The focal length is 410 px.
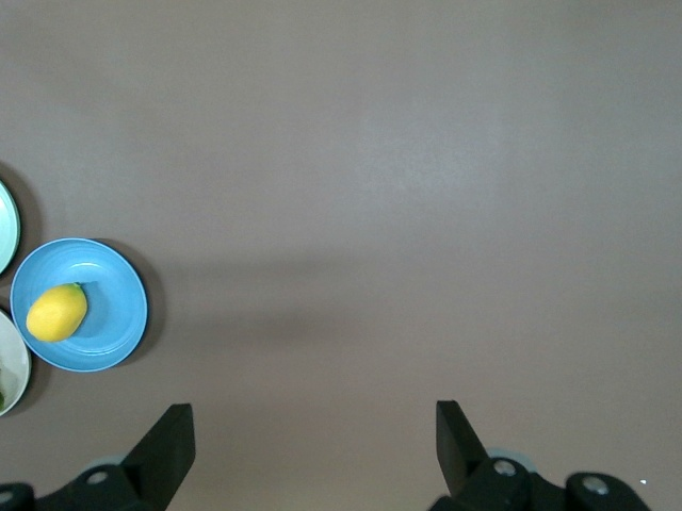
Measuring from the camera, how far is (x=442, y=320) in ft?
2.000

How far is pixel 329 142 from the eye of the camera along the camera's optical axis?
22.85 inches

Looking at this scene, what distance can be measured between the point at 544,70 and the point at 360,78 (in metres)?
0.252

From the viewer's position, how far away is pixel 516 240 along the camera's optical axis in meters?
0.592

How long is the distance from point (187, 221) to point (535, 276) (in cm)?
51.4

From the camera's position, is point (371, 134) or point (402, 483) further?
point (402, 483)

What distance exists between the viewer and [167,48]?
1.869ft

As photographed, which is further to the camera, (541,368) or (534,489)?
(541,368)

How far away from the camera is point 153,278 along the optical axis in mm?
613

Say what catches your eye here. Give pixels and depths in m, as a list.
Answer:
- blue plate (112,319): 0.616 m
- lemon (57,312): 0.562 m

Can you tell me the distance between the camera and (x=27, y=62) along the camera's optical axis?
1.893 feet

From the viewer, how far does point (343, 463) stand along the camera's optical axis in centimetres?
64.3

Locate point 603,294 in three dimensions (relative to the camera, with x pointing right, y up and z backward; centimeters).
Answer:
(38.1, -5.4, -59.9)

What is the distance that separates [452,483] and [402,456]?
22.39 inches

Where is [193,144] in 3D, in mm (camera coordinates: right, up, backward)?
(-214, 161, -586)

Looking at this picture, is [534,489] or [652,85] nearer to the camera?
[534,489]

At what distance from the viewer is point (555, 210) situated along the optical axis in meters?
0.585

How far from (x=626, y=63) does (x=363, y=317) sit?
1.656ft
